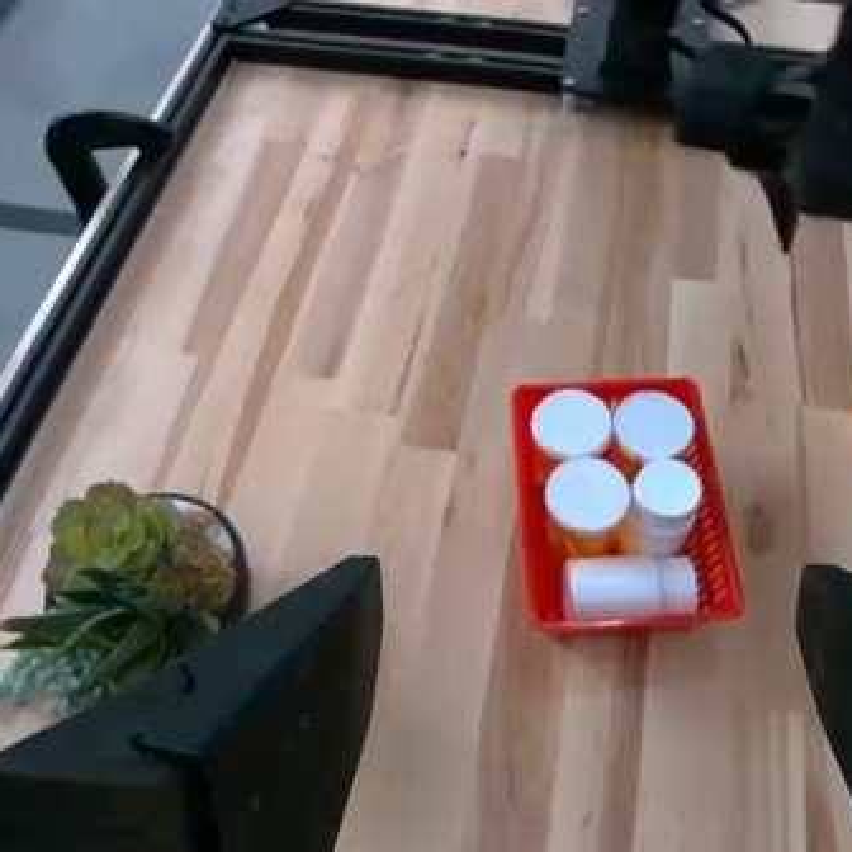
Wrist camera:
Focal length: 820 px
[request] How far does the red basket at 711,554 lie from the point of view of this shot?
(A) 89 centimetres
(B) 46 centimetres
[reply] B
[request] Ignore everything else; how wide is the red basket at 711,554?
(A) 19 centimetres
(B) 31 centimetres
(C) 12 centimetres
[reply] C
